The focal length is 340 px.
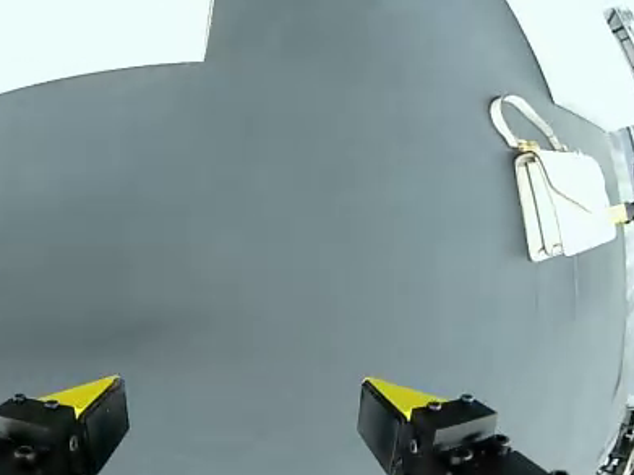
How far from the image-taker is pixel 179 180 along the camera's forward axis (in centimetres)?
25.0

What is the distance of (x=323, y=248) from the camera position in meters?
0.29

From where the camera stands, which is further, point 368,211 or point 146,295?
point 368,211

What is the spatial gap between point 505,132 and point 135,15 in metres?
0.44

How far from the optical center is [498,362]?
1.193 ft

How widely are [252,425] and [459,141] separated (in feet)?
1.19

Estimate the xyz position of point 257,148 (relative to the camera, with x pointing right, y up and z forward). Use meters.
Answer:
(-0.047, 0.074, 0.276)

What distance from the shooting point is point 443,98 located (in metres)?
0.37

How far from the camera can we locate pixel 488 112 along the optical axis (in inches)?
15.73

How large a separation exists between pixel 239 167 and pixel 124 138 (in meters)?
0.10

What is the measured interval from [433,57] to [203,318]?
39.6cm

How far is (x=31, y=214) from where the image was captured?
201mm

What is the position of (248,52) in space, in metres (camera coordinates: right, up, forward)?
(-0.054, 0.173, 0.283)

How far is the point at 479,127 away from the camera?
386mm

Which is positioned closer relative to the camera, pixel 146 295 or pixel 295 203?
pixel 146 295

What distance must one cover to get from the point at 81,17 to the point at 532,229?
520 millimetres

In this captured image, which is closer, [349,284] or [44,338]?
[44,338]

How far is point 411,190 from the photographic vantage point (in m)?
0.33

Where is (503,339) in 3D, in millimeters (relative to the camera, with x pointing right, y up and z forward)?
(238, -116, 369)

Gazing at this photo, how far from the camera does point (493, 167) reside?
0.39 metres

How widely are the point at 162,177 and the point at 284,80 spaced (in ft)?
0.47
